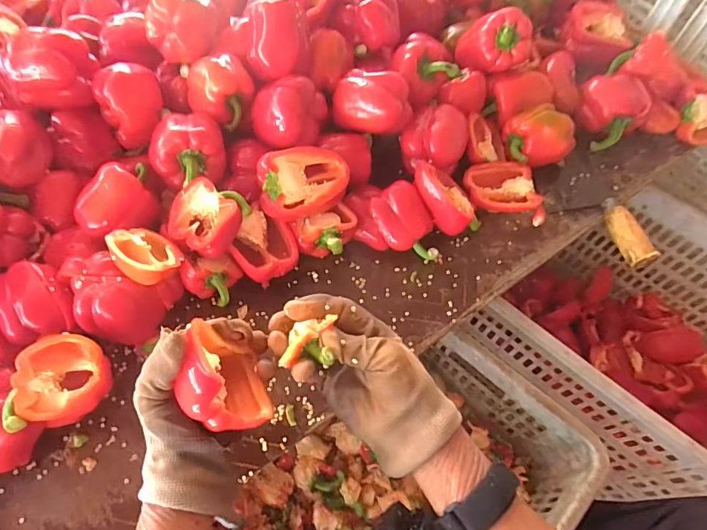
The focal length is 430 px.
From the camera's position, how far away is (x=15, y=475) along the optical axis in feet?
1.362

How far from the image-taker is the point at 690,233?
29.25 inches

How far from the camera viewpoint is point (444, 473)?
310mm

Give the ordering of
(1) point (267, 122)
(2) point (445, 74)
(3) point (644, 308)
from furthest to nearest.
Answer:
1. (3) point (644, 308)
2. (2) point (445, 74)
3. (1) point (267, 122)

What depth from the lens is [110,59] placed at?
23.76 inches

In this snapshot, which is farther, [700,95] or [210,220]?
[700,95]

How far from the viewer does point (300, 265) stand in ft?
1.870

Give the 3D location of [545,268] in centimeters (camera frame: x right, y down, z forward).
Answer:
(35.7, 1.0, 86.9)

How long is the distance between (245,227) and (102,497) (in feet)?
1.100

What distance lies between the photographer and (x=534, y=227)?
2.026ft

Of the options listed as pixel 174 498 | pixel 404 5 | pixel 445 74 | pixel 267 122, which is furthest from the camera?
pixel 404 5

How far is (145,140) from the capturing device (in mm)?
573

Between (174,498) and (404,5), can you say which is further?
(404,5)

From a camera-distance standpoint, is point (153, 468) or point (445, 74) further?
point (445, 74)

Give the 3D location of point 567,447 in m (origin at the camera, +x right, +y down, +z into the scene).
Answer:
(0.276, 0.240, 0.589)

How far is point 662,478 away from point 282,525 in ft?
1.707

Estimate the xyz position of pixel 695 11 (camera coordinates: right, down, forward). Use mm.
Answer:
(485, -362, 708)

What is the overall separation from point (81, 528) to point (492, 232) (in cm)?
59.2

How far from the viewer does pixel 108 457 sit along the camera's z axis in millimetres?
431

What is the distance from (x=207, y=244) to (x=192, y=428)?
0.232 metres

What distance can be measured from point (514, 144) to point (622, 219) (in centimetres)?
16.6

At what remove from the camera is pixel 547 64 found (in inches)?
27.61

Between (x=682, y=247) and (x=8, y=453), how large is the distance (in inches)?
38.11
